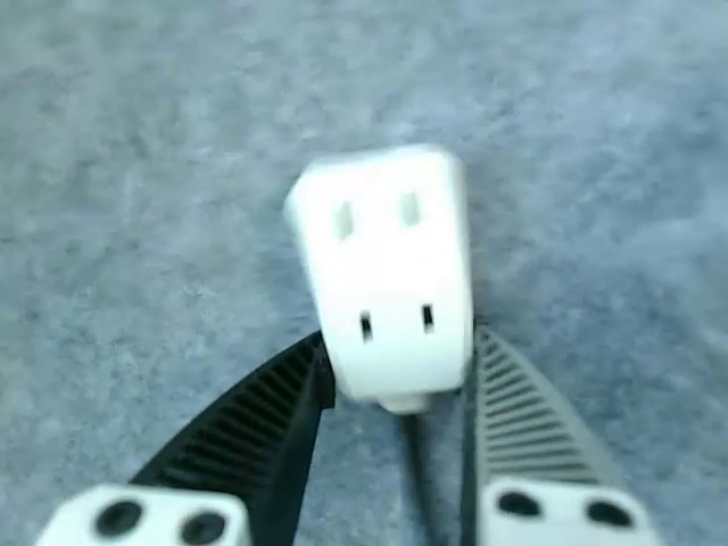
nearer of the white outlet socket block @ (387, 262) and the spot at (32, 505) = white outlet socket block @ (387, 262)
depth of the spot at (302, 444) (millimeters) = 102
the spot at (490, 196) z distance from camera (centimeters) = 9.7
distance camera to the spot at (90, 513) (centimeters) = 7.1
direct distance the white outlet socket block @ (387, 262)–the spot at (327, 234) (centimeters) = 1.3
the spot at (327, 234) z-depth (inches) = 3.8
